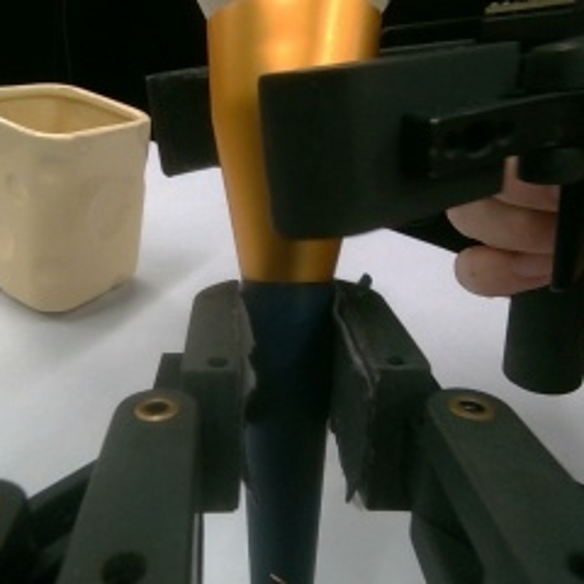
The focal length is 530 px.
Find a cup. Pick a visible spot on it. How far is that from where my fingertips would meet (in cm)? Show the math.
Where the fingertips would meet: pixel (279, 327), depth ≈ 11.4 cm
Cup: pixel (52, 139), depth ≈ 24.7 cm
Forward = object depth − fingertip depth = 24.7 − 11.4 = 13.3 cm
Right of the fingertips ≈ -9.5 cm
Down from the fingertips ≈ -7.9 cm
Total distance = √(forward² + right² + down²) = √(13.3² + (-9.5)² + (-7.9)²) = 18.2 cm
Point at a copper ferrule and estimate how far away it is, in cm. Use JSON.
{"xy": [271, 35], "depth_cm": 7.2}
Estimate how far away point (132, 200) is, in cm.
30.8
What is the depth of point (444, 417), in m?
0.065
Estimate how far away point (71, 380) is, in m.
0.267
